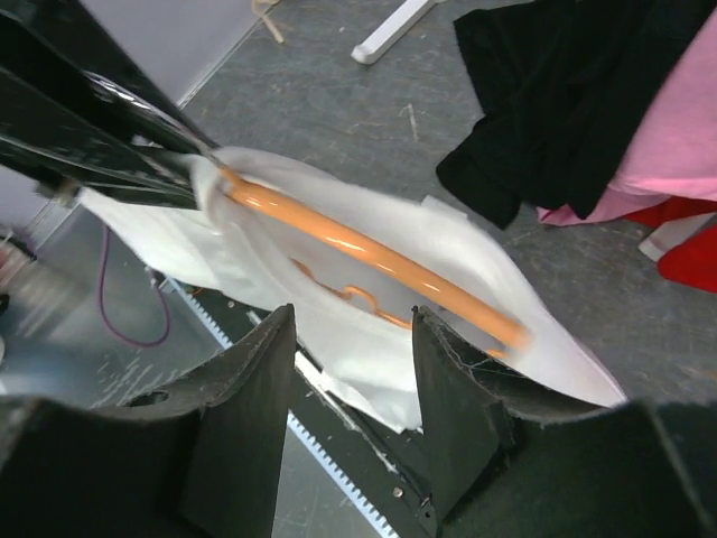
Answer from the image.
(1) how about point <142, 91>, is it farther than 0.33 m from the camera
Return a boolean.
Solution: false
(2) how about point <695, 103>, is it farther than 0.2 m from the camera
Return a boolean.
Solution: true
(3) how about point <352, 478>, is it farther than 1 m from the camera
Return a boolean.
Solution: false
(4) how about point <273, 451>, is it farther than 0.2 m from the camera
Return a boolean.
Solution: false
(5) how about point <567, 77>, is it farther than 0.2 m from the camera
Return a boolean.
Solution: true
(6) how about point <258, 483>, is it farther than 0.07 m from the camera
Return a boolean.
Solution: true
